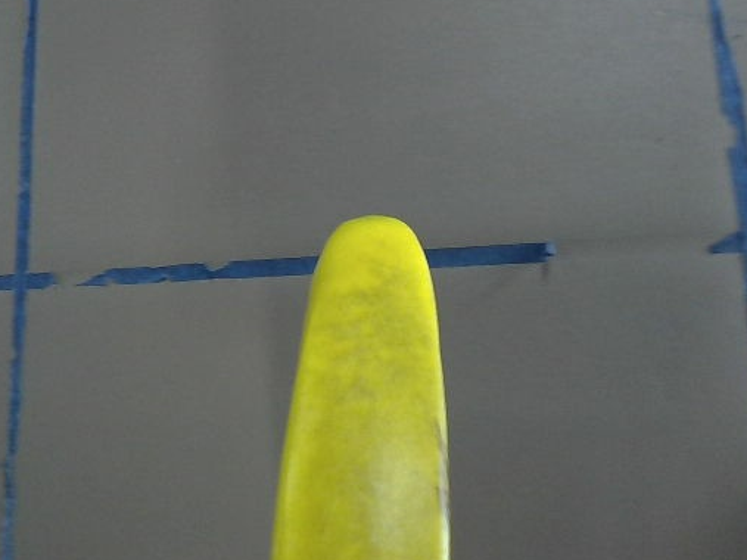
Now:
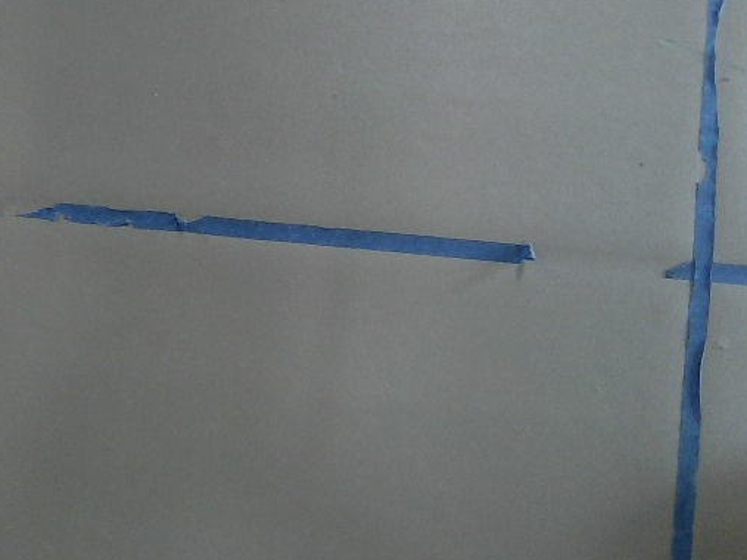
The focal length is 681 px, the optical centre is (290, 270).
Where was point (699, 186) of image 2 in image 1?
[729, 151]
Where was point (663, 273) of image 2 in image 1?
[708, 249]
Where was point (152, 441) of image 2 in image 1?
[207, 480]
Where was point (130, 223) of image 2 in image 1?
[168, 278]
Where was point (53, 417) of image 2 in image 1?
[119, 465]
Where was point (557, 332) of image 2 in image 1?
[595, 327]
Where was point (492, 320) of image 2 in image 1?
[523, 323]
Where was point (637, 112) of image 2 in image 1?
[646, 88]
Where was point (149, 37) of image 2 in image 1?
[169, 111]
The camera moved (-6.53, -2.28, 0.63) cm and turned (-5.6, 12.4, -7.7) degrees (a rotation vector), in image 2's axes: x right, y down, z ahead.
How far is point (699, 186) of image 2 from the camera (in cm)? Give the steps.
In image 1: (729, 151)
Lens distortion: small
Without the rotation = (729, 151) rotated by (5.6, -12.4, 7.7) degrees = (564, 143)
Disparity in x = 564 - 699 = -135 px
Pixels from centre = 564 - 290 = 274 px
Depth = (focal length * move right - pixels from centre * move ahead) / disparity = (681 * (-6.53) - 274 * 0.63) / (-135) = (-4446.93 - 172.62) / (-135) = -4619.55 / (-135) = 34.2 cm
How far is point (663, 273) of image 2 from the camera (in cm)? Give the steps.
In image 1: (708, 249)
Lens distortion: small
Without the rotation = (708, 249) rotated by (5.6, -12.4, 7.7) degrees = (531, 229)
Disparity in x = 531 - 663 = -132 px
Pixels from centre = 531 - 290 = 241 px
Depth = (focal length * move right - pixels from centre * move ahead) / disparity = (681 * (-6.53) - 241 * 0.63) / (-132) = (-4446.93 - 151.83) / (-132) = -4598.76 / (-132) = 34.8 cm
